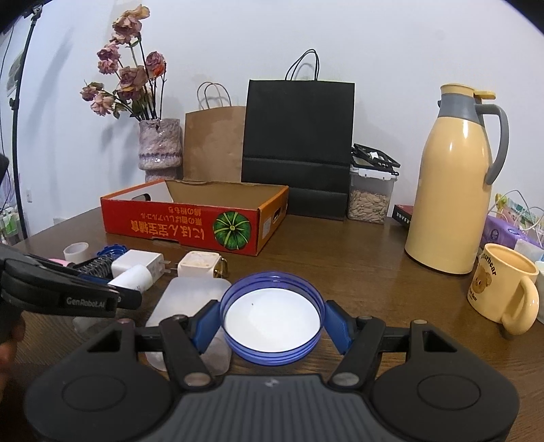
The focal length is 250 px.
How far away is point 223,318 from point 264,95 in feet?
1.778

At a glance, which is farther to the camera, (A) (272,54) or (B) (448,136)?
(A) (272,54)

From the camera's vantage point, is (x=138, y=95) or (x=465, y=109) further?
(x=138, y=95)

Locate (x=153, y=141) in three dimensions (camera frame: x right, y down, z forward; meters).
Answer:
(-0.329, -0.286, 0.596)

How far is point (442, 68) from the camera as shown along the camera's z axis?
44.7 centimetres

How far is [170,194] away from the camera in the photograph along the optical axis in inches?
23.93

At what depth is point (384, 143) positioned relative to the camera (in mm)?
584

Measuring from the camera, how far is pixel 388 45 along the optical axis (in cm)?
46.7

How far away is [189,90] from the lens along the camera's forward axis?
25.14 inches

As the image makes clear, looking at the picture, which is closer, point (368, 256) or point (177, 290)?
point (177, 290)

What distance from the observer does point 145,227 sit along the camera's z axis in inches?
15.46

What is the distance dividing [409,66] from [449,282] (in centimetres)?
57.2

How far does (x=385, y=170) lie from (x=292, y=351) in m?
0.507

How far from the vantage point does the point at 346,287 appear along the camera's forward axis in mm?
300

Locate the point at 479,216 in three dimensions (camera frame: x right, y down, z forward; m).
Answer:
(0.320, -0.045, 0.295)

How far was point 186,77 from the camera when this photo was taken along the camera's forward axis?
0.622 meters

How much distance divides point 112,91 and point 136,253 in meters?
0.840

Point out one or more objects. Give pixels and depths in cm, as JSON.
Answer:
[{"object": "large blue lid", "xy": [272, 320], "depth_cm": 14.5}]
